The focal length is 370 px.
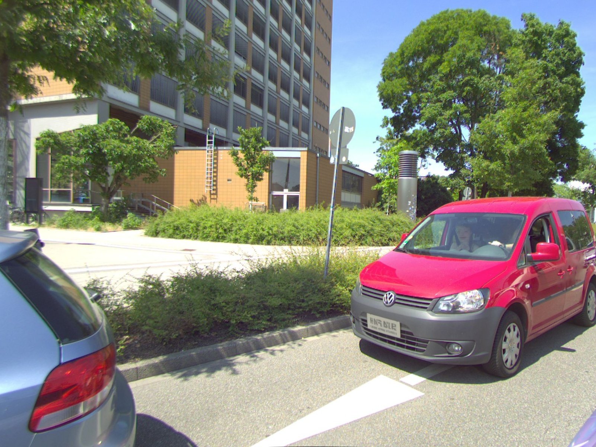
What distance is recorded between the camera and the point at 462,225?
17.3 feet

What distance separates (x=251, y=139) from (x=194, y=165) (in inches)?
357

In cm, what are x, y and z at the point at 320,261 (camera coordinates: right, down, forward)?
(40, 63, 642)

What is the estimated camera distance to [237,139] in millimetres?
16973

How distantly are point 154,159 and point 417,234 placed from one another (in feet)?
64.4

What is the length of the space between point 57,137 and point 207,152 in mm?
8053

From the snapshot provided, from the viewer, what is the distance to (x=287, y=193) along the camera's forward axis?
23.4 metres

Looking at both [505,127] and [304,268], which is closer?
[304,268]

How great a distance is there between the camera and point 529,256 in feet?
12.3

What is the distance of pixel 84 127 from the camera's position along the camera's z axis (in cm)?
2072

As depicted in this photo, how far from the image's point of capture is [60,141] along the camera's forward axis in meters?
20.6

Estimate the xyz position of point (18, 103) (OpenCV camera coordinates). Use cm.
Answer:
(-311, -129, 427)

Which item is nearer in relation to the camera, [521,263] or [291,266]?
[521,263]

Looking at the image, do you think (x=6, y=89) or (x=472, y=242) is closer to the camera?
(x=6, y=89)

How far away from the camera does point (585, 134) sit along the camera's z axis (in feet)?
88.4

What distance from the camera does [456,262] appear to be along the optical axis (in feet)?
12.3

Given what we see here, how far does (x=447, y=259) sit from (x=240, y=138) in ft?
47.4

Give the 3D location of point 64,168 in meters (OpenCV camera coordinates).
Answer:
(-12.38, -2.79, 20.29)

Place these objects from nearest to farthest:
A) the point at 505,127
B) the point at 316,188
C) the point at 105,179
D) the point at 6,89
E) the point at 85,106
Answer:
the point at 6,89 → the point at 85,106 → the point at 505,127 → the point at 316,188 → the point at 105,179

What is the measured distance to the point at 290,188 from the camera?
1063 inches

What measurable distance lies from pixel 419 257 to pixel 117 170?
855 inches

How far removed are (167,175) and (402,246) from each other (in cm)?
2330

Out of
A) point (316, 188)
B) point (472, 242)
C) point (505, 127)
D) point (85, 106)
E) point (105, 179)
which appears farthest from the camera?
point (105, 179)
